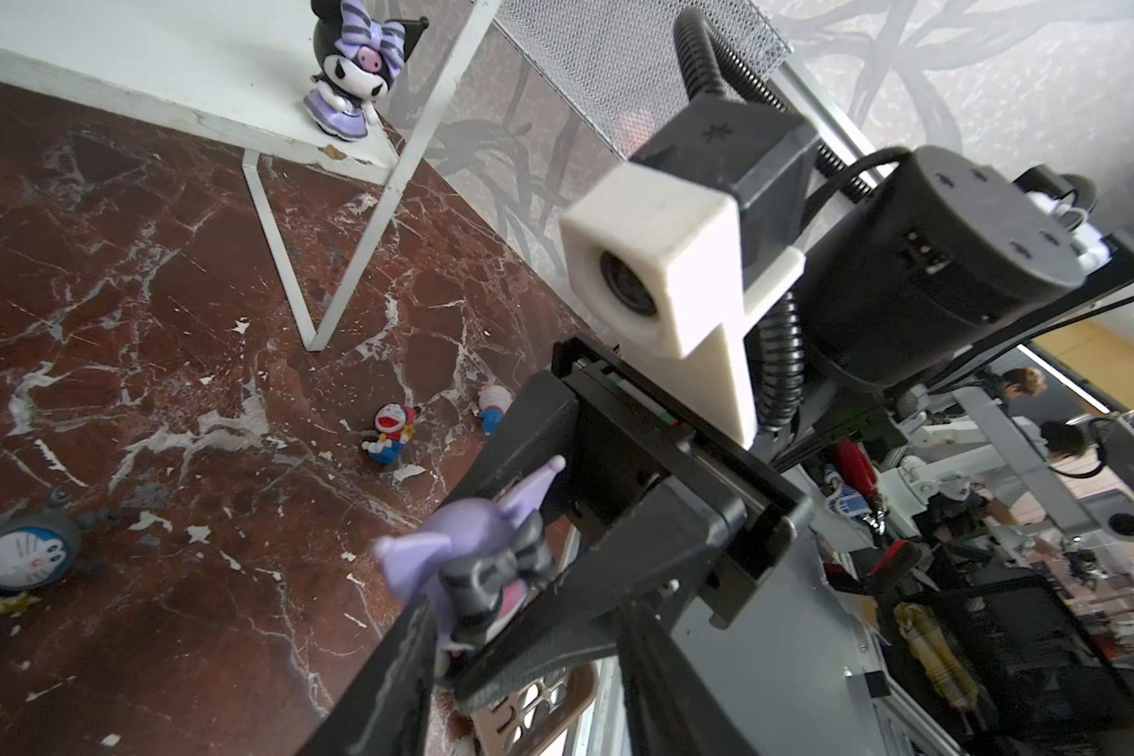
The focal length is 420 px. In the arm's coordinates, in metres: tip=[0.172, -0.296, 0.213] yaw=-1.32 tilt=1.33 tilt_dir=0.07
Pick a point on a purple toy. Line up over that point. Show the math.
Purple toy: at (443, 564)
Where the gripper would land: (495, 636)
Gap right in the picture: about -0.018 m
Gap up in the picture: about 0.009 m
Picture right, in the arm's axes = (cos(yaw), sin(yaw)) = (cos(-1.32), sin(-1.32)) = (0.248, -0.969)
Picture up, in the arm's axes = (-sin(yaw), cos(yaw)) = (0.969, 0.248)
Move = gap right * picture right + gap up * picture up = -0.018 * (0.248, -0.969) + 0.009 * (0.969, 0.248) = (0.004, 0.020) m
New position = tip + move = (0.172, -0.296) + (0.004, 0.020) = (0.176, -0.276) m
Distance to move = sqrt(0.004^2 + 0.020^2) = 0.02040 m
Lined up before moving (within 0.02 m)? 0.02040 >= 0.02, so no
